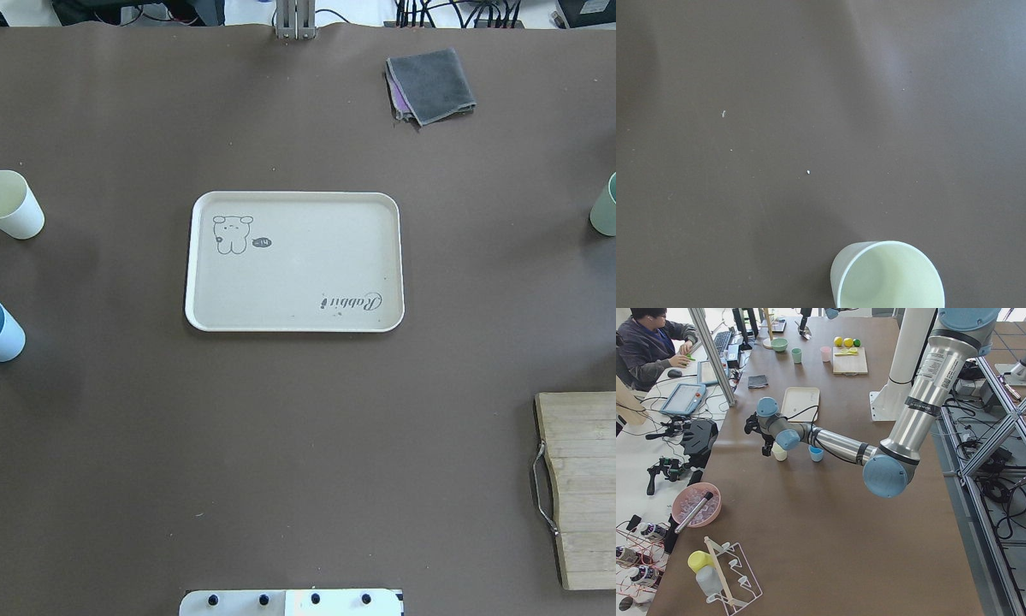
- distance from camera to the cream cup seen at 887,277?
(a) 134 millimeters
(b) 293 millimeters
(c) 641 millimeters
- (b) 293 millimeters
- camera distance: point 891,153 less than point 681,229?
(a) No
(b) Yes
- (a) No
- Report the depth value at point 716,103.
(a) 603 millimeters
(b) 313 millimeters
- (b) 313 millimeters
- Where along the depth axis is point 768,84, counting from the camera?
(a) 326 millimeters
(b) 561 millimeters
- (a) 326 millimeters
